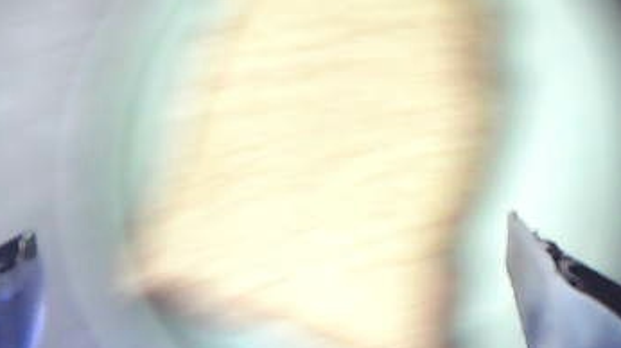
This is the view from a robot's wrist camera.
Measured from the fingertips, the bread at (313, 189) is 14 cm away.
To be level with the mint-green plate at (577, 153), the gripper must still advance 12 cm.
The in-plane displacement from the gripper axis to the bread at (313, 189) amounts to 1 cm right and 5 cm down.
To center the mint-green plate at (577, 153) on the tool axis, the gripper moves 9 cm right and 4 cm down.
